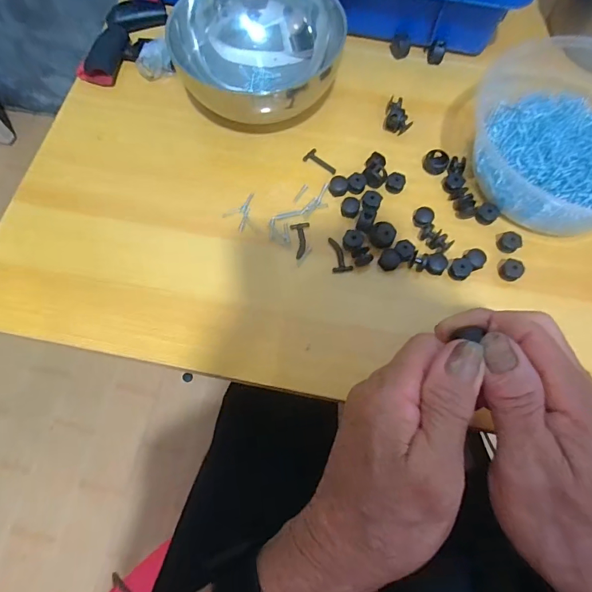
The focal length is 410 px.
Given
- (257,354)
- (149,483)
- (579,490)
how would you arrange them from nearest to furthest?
(579,490)
(257,354)
(149,483)

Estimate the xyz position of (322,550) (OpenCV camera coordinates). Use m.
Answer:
(0.011, 0.103, 0.167)

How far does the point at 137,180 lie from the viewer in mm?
313

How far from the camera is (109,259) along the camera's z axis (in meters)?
0.291

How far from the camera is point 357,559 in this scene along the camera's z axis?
16.3 centimetres

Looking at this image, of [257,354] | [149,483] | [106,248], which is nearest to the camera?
[257,354]

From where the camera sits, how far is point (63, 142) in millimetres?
324

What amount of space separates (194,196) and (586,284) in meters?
0.283

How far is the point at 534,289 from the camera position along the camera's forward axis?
11.13 inches

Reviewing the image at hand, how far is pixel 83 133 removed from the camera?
328mm

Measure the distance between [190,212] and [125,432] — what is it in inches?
22.09

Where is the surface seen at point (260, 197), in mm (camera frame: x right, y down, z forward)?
(-26, -73, 306)

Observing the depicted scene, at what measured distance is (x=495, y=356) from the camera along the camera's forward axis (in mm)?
177

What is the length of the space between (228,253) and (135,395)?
0.550 metres

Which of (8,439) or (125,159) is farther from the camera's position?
(8,439)

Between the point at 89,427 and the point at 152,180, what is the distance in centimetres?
58.5

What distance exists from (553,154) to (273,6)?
0.232 meters

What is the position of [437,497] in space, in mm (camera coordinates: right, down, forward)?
(53, 76, 157)

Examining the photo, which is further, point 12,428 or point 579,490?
point 12,428

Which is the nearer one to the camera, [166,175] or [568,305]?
[568,305]

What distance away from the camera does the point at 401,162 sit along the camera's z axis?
31.7cm

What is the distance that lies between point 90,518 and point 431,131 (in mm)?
755

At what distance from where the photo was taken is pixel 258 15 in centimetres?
31.0
